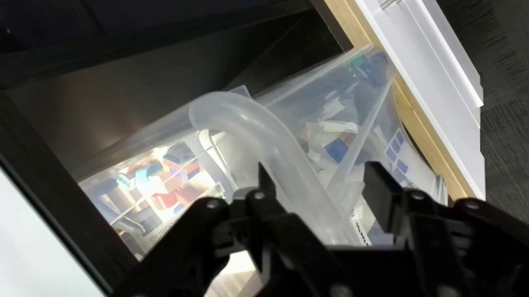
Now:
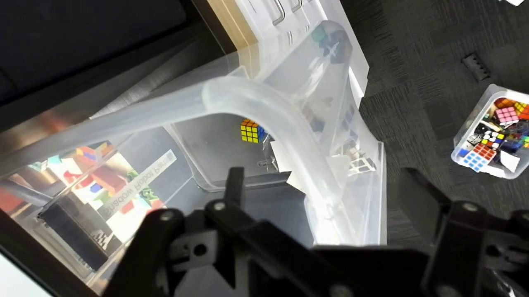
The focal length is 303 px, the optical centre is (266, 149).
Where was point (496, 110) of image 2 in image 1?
out of view
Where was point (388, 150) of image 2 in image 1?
[508, 179]
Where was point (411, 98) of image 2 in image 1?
out of view
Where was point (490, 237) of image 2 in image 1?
on the gripper
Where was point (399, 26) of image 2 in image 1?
[517, 26]
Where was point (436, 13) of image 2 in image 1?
out of view
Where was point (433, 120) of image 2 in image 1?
out of view
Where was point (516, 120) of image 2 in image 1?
out of view
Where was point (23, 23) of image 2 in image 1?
out of view
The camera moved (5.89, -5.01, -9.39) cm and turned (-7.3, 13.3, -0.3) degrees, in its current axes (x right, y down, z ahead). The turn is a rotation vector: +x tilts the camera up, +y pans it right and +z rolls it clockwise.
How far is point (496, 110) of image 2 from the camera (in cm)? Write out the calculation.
In image 1: out of view, so can't triangulate
Depth ≈ 114.6 cm
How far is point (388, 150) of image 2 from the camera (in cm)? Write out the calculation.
In image 1: (508, 179)
Lens distortion: small
Corrected for the turn = (508, 179) rotated by (7.3, -13.3, 0.3) degrees = (409, 140)
Parallax in x = 409 − 388 = 21 px
Pixels from centre = 409 − 266 = 143 px
Depth = (focal length × move right − pixels from centre × move ahead) / parallax = (303 × 5.89 − 143 × (-9.39)) / 21 = (1784.67 − (-1342.77)) / 21 = 3127.44 / 21 = 148.9 cm
